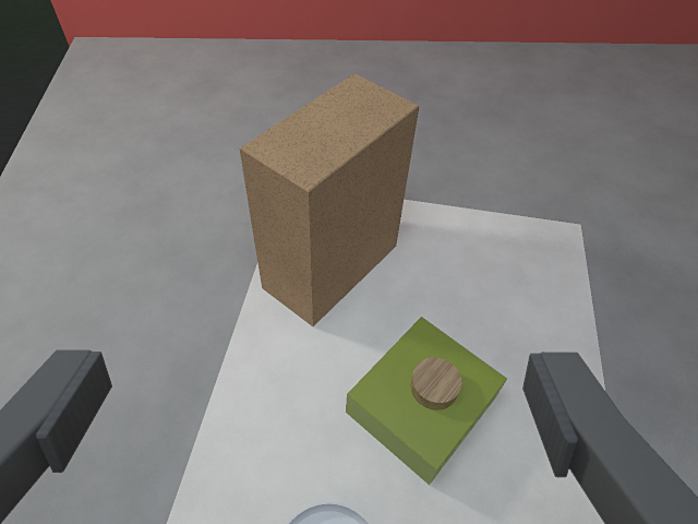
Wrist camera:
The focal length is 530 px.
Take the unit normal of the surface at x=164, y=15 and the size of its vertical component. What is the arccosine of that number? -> About 90°.
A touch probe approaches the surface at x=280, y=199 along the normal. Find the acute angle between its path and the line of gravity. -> About 90°.
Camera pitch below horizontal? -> About 52°.
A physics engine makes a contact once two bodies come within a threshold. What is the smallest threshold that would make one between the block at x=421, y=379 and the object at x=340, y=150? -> About 3 inches.
